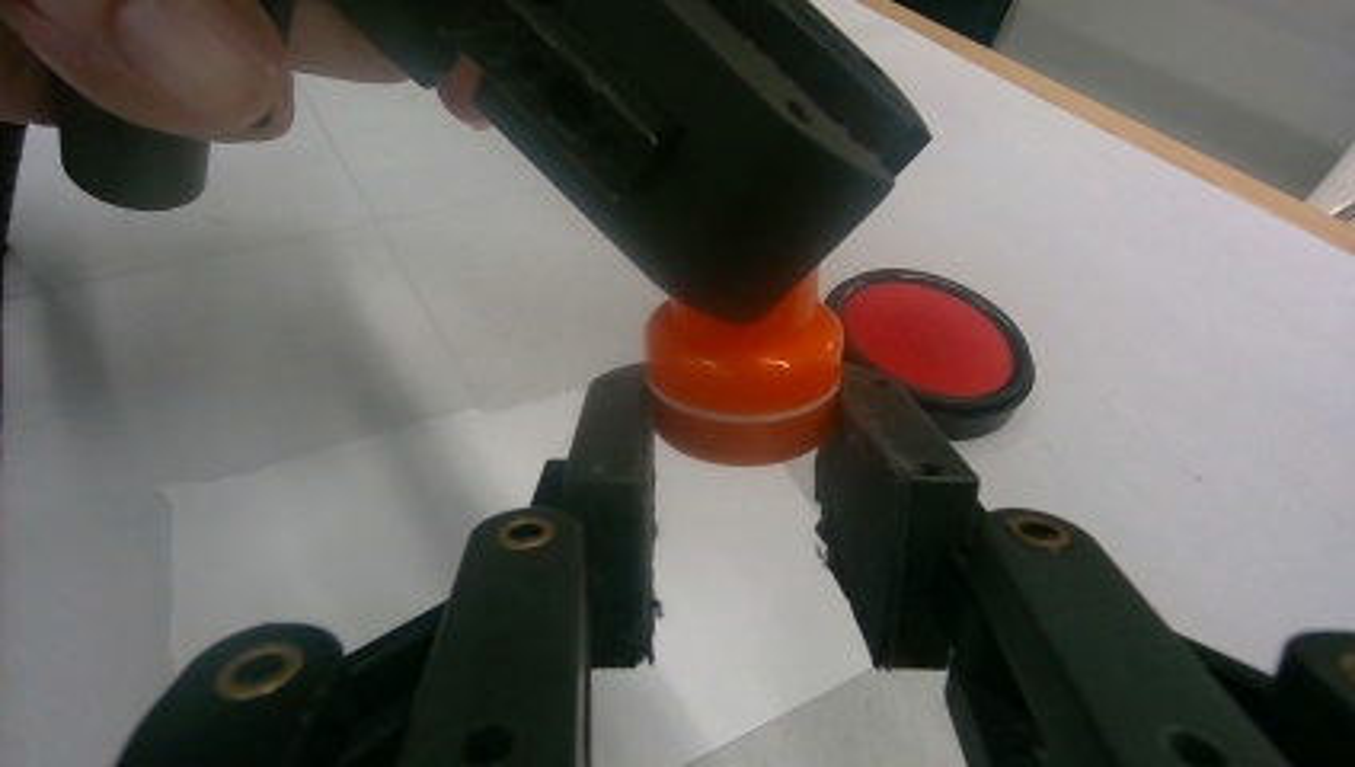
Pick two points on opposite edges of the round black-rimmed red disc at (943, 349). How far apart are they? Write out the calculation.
Physical span ≈ 6.6 cm
Edges: (853, 279), (1015, 405)
Span in pixels = sqrt((1015 - 853)^2 + (405 - 279)^2) = 205 px
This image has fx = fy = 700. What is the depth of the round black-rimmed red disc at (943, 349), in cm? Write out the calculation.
Depth = focal length * physical span / span in pixels = 700 * 6.6 / 205 = 22.5 cm
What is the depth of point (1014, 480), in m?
0.20
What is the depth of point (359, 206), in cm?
25.5
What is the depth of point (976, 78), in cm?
42.2
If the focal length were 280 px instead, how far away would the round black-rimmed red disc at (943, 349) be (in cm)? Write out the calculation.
Depth = focal length * physical span / span in pixels = 280 * 6.6 / 205 = 9.0 cm
